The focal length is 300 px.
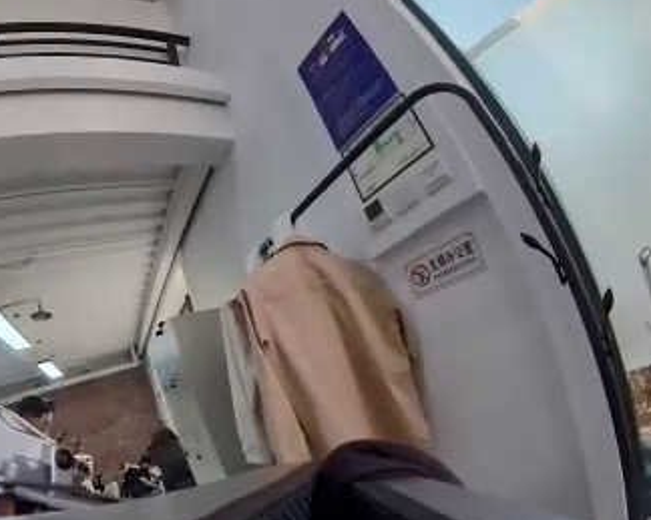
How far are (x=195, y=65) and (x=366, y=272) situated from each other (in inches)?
87.33

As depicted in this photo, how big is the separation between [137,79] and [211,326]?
1.418m

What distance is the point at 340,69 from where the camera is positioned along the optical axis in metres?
1.069

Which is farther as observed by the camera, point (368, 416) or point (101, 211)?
point (101, 211)

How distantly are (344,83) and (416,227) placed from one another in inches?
23.74

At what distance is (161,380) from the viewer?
6.201 ft

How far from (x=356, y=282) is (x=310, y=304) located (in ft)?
0.603

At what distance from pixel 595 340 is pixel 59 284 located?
12.416ft

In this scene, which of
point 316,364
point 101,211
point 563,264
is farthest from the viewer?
point 101,211

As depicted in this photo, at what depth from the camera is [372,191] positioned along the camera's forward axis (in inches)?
39.74

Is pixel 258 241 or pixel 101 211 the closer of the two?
pixel 258 241

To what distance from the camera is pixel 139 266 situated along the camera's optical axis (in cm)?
303.3

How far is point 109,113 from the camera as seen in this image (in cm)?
133.5

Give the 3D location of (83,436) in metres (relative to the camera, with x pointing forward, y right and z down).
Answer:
(3.996, -4.355, 2.907)

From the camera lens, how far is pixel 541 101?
2.912ft

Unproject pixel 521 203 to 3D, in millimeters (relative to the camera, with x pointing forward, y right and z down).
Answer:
(675, 476, -153)

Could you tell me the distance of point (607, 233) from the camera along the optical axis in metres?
0.756

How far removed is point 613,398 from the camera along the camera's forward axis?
36.9 centimetres

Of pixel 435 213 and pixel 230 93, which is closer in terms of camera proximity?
pixel 435 213

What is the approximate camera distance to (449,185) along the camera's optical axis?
2.658ft

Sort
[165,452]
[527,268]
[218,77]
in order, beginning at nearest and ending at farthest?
[527,268] → [218,77] → [165,452]

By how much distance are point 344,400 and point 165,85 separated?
1814 mm

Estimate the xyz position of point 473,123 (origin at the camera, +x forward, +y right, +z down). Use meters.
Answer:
(0.745, 0.382, -0.373)
